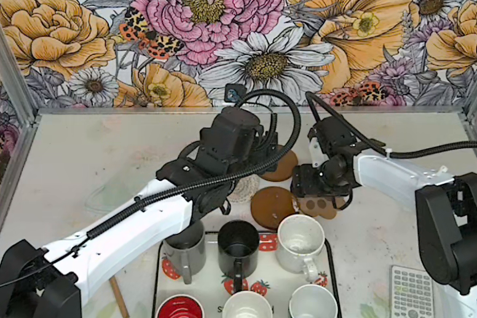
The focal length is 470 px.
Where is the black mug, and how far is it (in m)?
(238, 240), 0.931 m
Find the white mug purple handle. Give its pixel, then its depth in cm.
(246, 316), 87.8 cm
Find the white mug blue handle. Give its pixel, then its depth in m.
(312, 307), 0.872 m
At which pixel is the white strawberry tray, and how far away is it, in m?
(272, 312), 0.802 m
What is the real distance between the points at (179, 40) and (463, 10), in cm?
66.2
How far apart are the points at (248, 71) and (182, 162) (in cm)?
61.6
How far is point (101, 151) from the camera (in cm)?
116.1
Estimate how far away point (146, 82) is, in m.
1.23
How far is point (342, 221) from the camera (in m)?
1.02
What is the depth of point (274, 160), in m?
0.61
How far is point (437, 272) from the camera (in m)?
0.61
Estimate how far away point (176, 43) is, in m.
1.13
